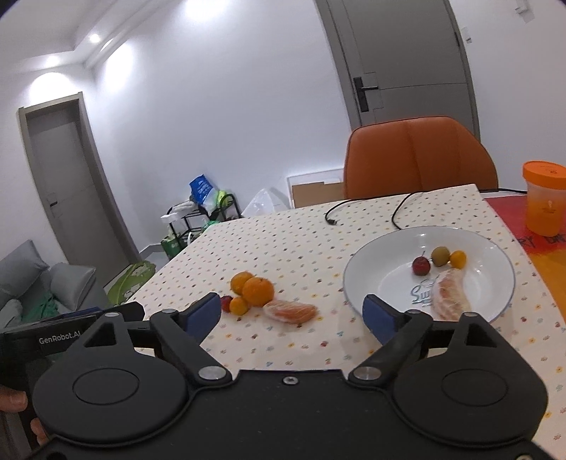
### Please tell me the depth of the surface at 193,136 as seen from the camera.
199 cm.

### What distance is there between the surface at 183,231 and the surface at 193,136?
91 cm.

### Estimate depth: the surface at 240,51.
155 cm.

